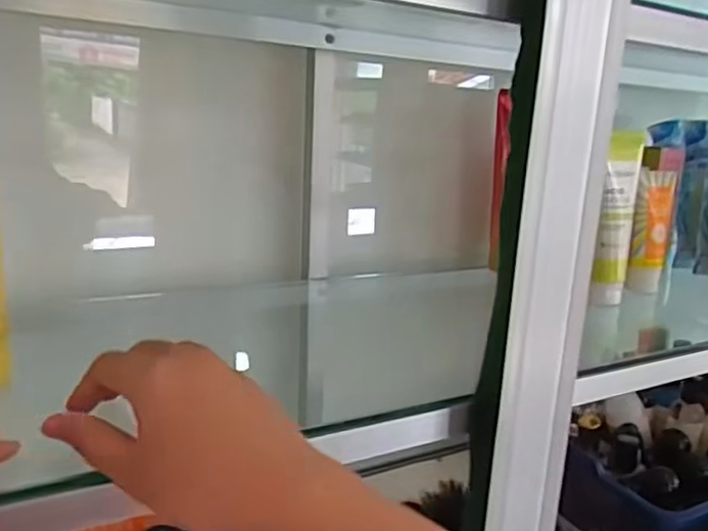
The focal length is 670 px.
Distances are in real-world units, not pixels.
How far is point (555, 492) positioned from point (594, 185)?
19.9 centimetres

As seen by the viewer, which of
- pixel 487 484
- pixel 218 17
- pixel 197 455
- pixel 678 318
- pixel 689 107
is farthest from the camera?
pixel 689 107

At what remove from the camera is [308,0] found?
599 millimetres

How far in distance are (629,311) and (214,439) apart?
1.729ft

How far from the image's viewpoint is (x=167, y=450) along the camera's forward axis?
293 mm

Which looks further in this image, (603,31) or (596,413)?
(596,413)

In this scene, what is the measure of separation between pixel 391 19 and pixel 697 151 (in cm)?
39.5

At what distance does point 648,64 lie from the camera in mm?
930

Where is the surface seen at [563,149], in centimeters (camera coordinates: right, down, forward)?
(11.3, -6.3, 35.6)

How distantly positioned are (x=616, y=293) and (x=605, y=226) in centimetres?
6.4

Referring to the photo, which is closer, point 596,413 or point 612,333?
point 612,333

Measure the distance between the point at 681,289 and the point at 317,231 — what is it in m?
0.44

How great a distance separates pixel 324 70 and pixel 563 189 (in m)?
0.32

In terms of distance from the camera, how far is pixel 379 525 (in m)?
0.27

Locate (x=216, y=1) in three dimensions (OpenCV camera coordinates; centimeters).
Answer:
(-11.7, -22.8, 60.7)

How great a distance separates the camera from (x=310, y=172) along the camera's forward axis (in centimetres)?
63.8

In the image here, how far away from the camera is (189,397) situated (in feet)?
0.97

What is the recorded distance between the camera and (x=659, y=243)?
2.099 ft

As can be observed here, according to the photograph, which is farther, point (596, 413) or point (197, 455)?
point (596, 413)

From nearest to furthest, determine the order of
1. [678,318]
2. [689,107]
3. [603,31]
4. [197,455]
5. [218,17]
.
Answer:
[197,455] → [603,31] → [218,17] → [678,318] → [689,107]

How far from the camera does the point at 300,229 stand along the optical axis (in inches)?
26.25

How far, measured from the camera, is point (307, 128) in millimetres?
628

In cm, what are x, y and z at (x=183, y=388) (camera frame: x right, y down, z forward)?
(-7.3, 5.3, 30.0)
